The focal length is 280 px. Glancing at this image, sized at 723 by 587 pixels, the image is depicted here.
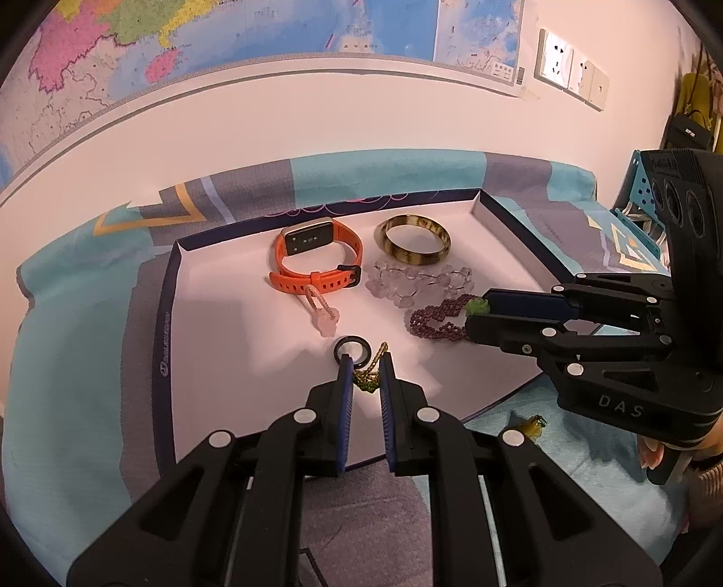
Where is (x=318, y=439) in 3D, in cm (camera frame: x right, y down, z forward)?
(-1.3, 4.4, 7.3)

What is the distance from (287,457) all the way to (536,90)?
0.48 m

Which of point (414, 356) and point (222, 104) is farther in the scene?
point (222, 104)

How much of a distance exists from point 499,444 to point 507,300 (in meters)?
0.10

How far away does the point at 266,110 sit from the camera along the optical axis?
0.705ft

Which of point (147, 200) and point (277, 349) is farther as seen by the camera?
point (147, 200)

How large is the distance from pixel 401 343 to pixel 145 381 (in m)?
0.17

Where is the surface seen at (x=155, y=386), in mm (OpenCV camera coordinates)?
(-108, 49, 108)

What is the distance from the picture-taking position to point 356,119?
0.832 feet

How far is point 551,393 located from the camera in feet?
0.49

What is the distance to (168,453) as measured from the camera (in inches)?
3.58

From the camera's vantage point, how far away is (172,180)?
22.2 cm

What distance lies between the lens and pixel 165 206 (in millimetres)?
218

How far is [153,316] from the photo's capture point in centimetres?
16.8

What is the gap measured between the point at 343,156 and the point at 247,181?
0.10 metres

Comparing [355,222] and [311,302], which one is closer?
[311,302]

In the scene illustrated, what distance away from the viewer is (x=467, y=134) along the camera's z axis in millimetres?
303

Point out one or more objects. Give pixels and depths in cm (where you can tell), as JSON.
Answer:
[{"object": "pink charm", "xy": [326, 316], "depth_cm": 17.4}, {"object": "brown bangle", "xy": [415, 245]}, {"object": "gold chain", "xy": [368, 377]}, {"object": "black ring", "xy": [353, 350]}, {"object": "white tray", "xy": [217, 325], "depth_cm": 16.7}, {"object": "clear bead bracelet", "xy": [418, 280]}]
